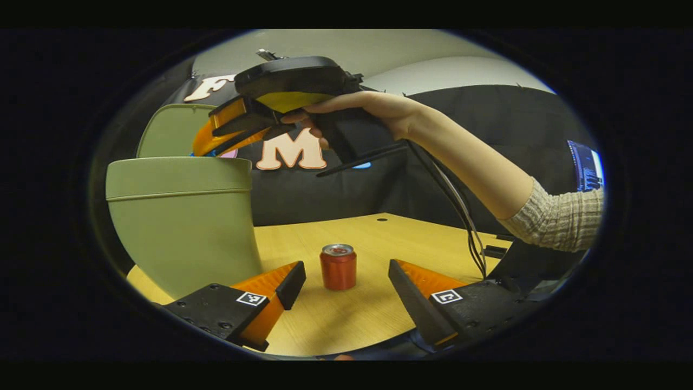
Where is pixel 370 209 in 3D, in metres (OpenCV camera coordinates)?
(0.152, 0.088, 1.056)

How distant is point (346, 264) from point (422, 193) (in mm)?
881

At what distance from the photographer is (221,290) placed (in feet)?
0.217

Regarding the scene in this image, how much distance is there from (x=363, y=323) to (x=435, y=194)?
36.66 inches

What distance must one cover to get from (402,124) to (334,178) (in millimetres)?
784

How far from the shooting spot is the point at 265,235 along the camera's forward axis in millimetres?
617

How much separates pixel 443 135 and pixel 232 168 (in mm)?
227

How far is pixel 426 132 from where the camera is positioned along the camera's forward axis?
0.506ft

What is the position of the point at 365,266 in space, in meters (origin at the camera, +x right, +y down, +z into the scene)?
(0.047, 0.191, 0.377)

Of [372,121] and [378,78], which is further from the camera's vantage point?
[378,78]

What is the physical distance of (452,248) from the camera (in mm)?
439

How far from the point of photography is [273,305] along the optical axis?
7.5cm

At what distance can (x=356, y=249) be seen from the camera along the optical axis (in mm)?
493

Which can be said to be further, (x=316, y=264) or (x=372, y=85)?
(x=372, y=85)

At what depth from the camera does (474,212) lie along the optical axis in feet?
2.543

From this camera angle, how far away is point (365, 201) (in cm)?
103.6

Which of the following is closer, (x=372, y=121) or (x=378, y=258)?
(x=372, y=121)

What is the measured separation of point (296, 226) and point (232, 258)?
649 millimetres

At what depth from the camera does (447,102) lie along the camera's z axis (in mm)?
731

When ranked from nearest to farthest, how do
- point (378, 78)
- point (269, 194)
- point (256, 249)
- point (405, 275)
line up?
point (405, 275) < point (256, 249) < point (269, 194) < point (378, 78)

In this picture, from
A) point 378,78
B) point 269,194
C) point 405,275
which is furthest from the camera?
point 378,78

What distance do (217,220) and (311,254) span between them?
1.157 ft

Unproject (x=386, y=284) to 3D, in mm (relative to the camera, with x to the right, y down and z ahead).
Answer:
(80, 197, 292)
